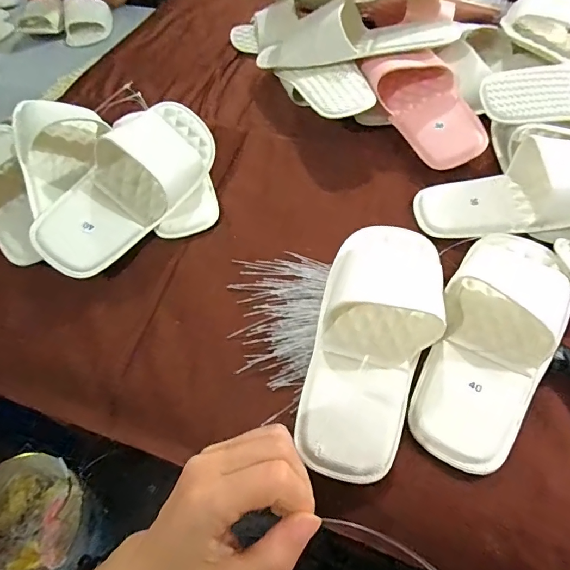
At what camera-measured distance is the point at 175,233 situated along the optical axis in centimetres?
47.8

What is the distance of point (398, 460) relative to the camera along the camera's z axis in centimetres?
34.0

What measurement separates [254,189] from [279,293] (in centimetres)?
15.3

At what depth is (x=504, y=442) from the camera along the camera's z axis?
33.7 centimetres

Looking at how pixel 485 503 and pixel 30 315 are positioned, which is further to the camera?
pixel 30 315

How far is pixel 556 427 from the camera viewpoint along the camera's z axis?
343mm

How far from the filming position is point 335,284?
0.398 metres

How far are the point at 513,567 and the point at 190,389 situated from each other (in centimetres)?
27.7

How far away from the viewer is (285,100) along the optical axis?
0.605 metres

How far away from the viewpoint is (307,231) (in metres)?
0.485

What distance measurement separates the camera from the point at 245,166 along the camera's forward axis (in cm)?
53.9

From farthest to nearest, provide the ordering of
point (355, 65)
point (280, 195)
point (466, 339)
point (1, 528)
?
point (1, 528) → point (355, 65) → point (280, 195) → point (466, 339)

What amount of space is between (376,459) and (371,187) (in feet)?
0.999

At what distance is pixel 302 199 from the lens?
503mm

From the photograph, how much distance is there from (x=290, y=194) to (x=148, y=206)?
0.524ft

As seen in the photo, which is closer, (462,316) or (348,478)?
(348,478)

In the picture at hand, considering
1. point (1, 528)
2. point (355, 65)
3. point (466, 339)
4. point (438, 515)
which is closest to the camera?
point (438, 515)

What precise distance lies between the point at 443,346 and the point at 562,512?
143mm

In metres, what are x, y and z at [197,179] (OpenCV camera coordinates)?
(-0.101, -0.122, 0.504)

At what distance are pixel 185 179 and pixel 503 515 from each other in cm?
42.5

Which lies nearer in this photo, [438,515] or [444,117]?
[438,515]

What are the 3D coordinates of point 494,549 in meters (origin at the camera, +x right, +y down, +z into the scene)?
(0.148, 0.187, 0.310)

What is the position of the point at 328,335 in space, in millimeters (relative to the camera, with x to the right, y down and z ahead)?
(38, 45, 389)
